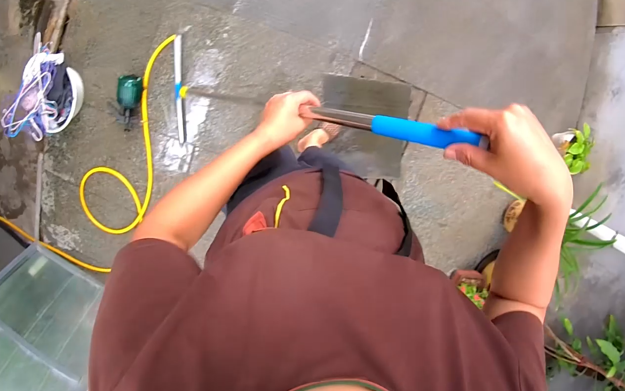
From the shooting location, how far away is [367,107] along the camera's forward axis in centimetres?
131.9

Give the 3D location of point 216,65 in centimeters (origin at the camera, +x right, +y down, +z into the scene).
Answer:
(-42.4, -55.2, 118.8)

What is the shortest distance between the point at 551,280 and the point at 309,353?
0.306m

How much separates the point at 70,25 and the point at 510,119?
5.881 ft

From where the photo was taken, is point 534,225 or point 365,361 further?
point 534,225

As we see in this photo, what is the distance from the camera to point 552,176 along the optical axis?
0.209 meters

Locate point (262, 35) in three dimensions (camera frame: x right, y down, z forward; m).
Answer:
(-0.218, -0.675, 1.160)

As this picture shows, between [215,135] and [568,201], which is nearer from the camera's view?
[568,201]

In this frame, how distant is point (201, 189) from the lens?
0.399 meters

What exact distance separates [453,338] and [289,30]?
126.4 cm

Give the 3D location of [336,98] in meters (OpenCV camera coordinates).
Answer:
(0.110, -0.430, 1.306)

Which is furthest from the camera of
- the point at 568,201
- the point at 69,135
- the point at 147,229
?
the point at 69,135

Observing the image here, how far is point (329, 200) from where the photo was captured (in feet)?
1.290

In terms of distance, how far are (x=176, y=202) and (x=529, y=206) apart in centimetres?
43.2

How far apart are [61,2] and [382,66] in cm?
167.5

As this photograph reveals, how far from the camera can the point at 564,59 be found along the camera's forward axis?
1.267m

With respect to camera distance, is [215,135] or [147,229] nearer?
[147,229]

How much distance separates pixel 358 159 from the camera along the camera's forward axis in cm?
141.0

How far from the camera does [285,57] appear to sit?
3.961ft

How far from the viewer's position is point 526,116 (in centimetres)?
21.7

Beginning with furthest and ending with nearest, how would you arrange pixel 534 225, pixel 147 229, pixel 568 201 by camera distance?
pixel 147 229
pixel 534 225
pixel 568 201

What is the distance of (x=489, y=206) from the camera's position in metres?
1.599

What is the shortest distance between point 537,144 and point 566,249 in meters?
1.557
